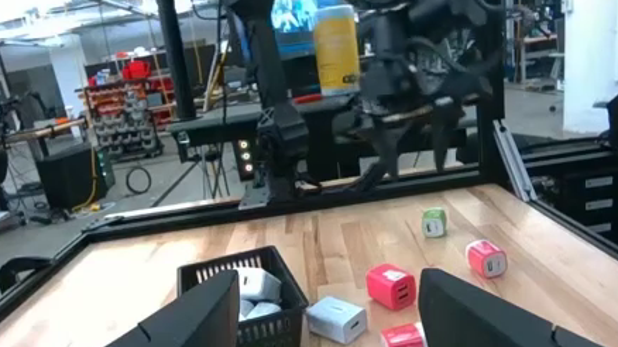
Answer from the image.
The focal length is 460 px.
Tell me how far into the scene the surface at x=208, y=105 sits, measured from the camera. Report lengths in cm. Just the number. 117
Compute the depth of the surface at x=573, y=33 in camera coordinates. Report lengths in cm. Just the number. 338
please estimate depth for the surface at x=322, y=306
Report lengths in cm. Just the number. 43
